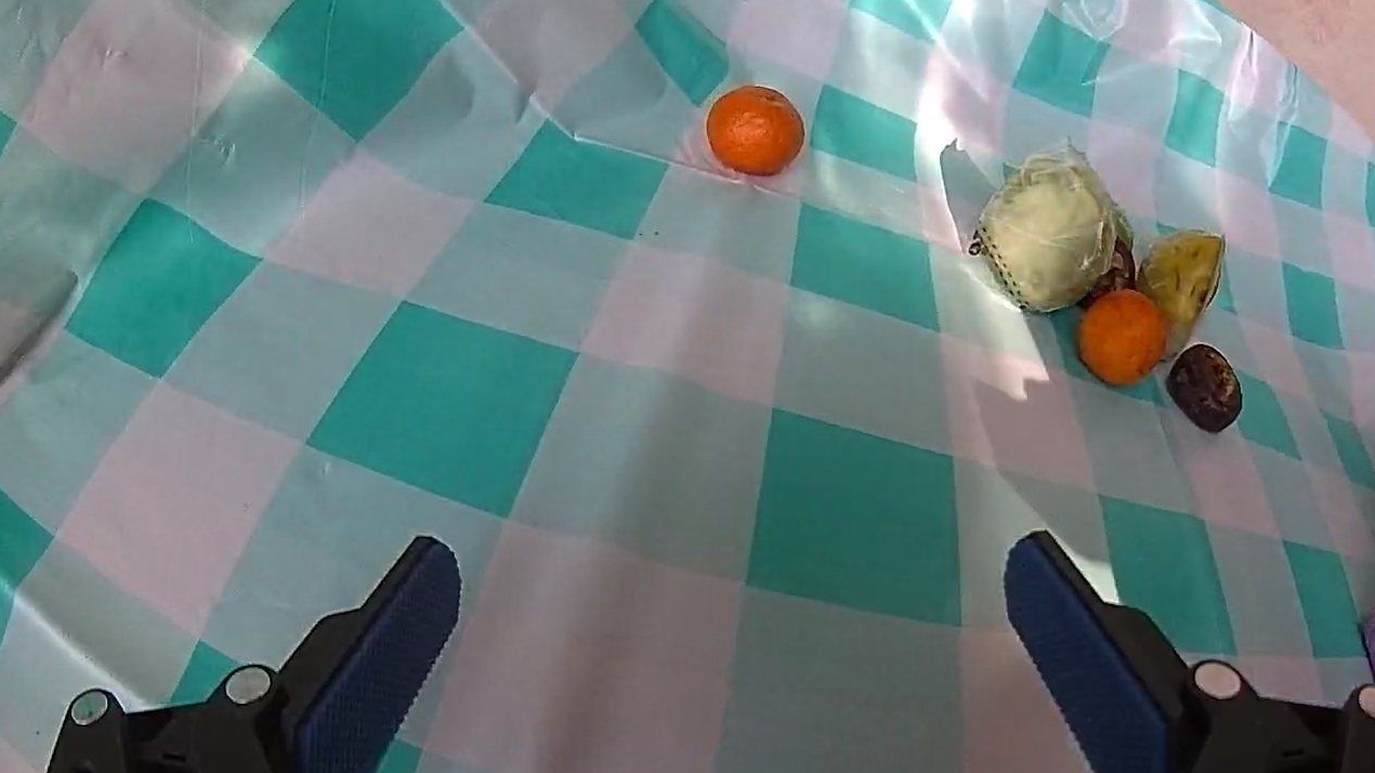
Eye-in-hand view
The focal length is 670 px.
Input: What's the actual width across the small orange seen at (751, 125)?
Options: 2.0 centimeters | 1.0 centimeters | 0.5 centimeters | 4.0 centimeters
Output: 4.0 centimeters
Input: How far does the small orange seen at (751, 125) sit from the dark wrinkled fruit seen at (1203, 383)?
Options: 22.0 centimeters | 43.4 centimeters
Output: 22.0 centimeters
